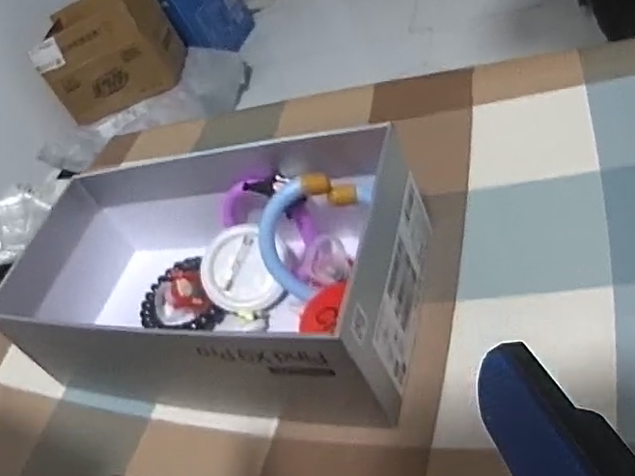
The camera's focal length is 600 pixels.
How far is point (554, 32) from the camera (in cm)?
97.6
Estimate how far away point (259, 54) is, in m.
1.461
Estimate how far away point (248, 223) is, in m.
0.286
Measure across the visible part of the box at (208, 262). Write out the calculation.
Real size ≈ 11.4 cm
Endpoints: (193, 407), (220, 149)
Apparent size = √((220 − 193)² + (407 − 149)²) = 259 px
